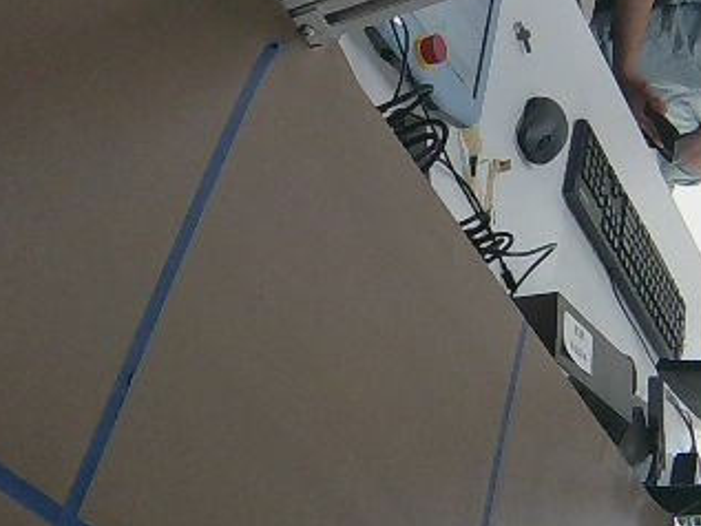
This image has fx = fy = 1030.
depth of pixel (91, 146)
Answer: roughly 53.5 centimetres
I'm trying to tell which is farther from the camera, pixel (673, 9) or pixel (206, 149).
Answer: pixel (673, 9)
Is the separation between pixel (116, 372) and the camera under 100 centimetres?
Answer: yes
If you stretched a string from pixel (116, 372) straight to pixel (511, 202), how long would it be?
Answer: roughly 76.9 centimetres
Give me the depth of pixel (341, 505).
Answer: roughly 67.7 centimetres
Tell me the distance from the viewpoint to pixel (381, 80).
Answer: roughly 99.6 centimetres
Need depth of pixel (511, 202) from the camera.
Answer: roughly 121.9 centimetres
